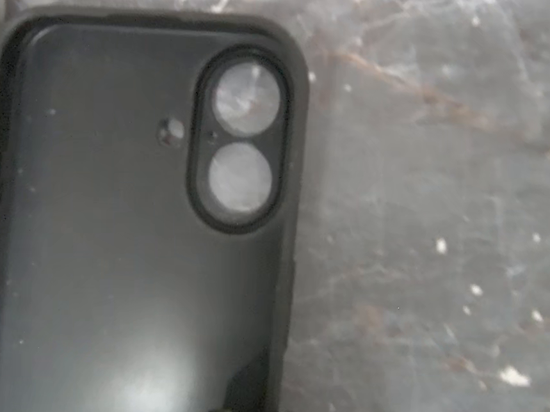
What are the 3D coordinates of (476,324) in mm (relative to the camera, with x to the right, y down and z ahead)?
(45, 25, 100)

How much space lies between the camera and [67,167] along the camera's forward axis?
0.10 metres

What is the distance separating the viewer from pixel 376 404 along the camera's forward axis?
101 mm

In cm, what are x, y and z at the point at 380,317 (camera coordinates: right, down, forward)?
(2.4, 2.4, 10.1)

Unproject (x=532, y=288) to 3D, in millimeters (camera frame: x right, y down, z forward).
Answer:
(57, 17, 100)

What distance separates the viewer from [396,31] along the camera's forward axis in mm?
99

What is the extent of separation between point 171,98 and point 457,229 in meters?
0.07

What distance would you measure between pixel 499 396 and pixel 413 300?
0.089 feet

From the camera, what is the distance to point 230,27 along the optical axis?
9.9 centimetres

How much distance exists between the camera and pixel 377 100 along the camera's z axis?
100mm

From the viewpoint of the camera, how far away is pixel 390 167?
10.0 cm

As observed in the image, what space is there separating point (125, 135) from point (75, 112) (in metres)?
0.01

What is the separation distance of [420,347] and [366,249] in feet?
0.08

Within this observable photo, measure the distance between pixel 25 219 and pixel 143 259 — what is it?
31 mm

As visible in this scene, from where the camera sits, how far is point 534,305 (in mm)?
100

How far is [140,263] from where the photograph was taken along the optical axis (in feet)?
0.33

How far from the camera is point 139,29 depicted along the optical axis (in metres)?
0.10

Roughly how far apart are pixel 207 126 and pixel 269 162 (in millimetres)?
17
